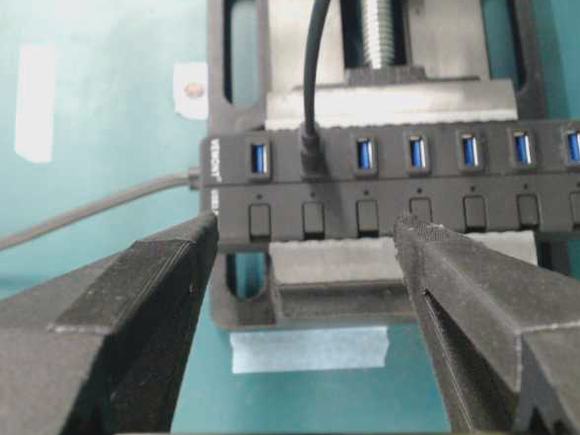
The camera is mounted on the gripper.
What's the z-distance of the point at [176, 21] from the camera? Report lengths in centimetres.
The point at [176, 21] sits about 33.3 cm away.
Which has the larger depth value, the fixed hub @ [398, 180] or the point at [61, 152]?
The point at [61, 152], by depth.
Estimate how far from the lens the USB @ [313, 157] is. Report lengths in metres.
I'd estimate 0.238 m.
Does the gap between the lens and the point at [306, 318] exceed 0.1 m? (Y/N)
Y
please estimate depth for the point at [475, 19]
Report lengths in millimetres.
Roughly 297 mm from the viewpoint.
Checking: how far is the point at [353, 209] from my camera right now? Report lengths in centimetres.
24.7 cm.
